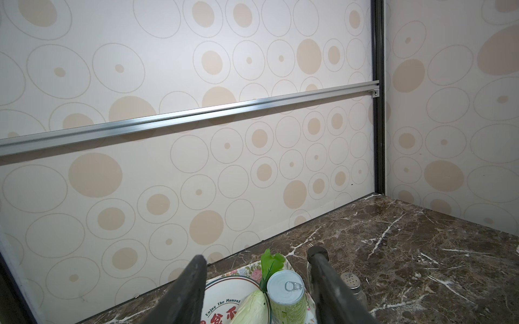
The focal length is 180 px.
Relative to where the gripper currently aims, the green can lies 2.4 inches right and 11.2 inches down.
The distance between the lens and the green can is 14.4 inches.
